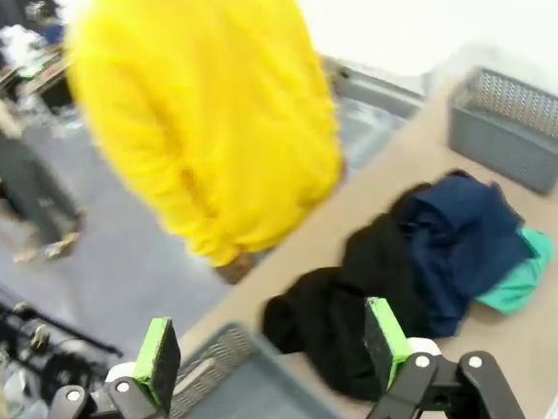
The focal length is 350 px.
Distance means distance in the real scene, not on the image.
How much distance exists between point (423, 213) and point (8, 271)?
299.1 centimetres

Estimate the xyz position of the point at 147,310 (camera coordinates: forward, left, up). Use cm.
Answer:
(171.8, 68.8, -52.7)

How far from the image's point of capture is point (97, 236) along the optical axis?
7.127 feet

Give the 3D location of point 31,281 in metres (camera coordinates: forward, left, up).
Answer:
(2.074, 1.783, -0.520)

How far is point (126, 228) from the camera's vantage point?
2143 mm

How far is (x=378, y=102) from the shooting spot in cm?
233.8

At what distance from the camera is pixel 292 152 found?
68.4cm

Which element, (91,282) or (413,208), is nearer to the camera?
(413,208)

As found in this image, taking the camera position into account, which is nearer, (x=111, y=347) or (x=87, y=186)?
(x=111, y=347)

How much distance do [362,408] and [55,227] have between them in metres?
2.325

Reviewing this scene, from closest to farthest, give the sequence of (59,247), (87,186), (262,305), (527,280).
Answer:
(527,280) < (262,305) < (59,247) < (87,186)

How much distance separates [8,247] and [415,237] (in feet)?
8.984

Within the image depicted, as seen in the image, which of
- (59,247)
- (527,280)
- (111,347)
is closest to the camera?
(527,280)

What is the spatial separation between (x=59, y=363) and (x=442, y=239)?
2.003m

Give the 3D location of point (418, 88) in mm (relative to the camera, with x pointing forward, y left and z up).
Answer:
(2225, -964, 838)

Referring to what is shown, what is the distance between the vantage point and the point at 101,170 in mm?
2668

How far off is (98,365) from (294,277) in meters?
1.485

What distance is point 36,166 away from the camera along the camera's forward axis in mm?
1861

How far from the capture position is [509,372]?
1.407 feet

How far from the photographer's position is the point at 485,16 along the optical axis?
1.478m

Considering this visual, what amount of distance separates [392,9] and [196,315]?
1694mm

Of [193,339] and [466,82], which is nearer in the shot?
[193,339]

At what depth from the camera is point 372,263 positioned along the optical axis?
1.711 feet
